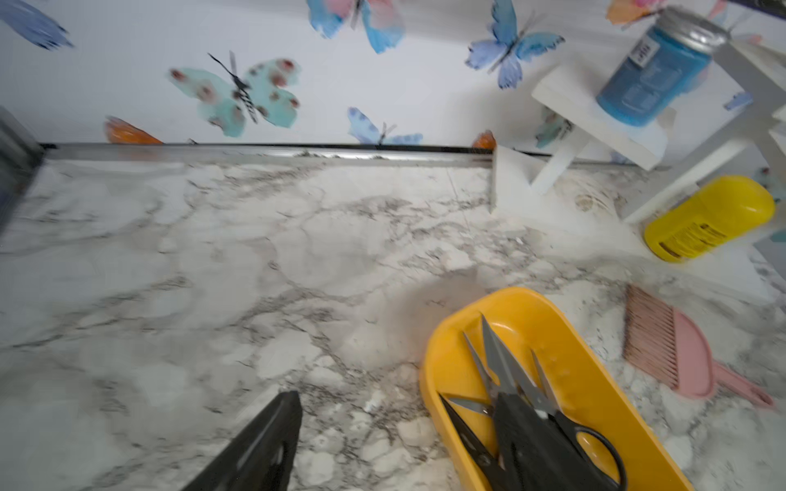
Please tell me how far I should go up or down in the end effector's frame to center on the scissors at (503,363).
down by 0.136m
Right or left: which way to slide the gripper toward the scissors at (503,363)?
right
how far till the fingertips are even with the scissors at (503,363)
roughly 0.141m
